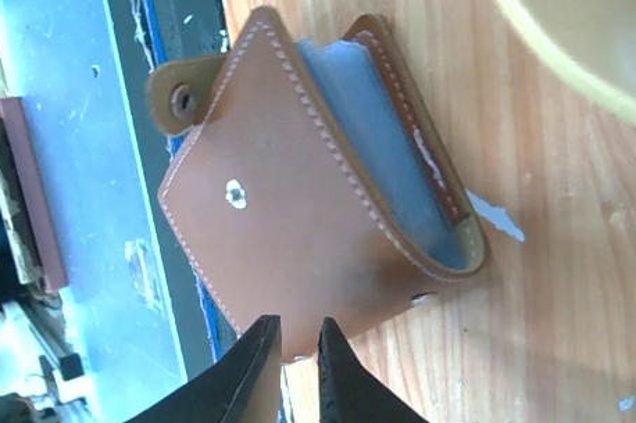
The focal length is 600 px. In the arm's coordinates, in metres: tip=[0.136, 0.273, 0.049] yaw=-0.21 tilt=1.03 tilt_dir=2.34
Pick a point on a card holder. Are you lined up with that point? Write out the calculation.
Card holder: at (302, 242)
Where the gripper would land if lowered straight down: (403, 293)
Error right in the picture ≈ -0.013 m
Error up in the picture ≈ 0.017 m
Picture right, in the arm's axes = (cos(yaw), sin(yaw)) = (cos(-0.21), sin(-0.21)) = (0.978, -0.208)
Picture up, in the arm's axes = (-sin(yaw), cos(yaw)) = (0.208, 0.978)
Move = error right × picture right + error up × picture up = -0.013 × (0.978, -0.208) + 0.017 × (0.208, 0.978) = (-0.009, 0.019) m
New position = tip + move = (0.136, 0.273) + (-0.009, 0.019) = (0.127, 0.292) m
Length of the move = √((-0.009)² + 0.019²) = 0.021 m
Lined up (within 0.02 m)? 0.021 ≥ 0.02, so no
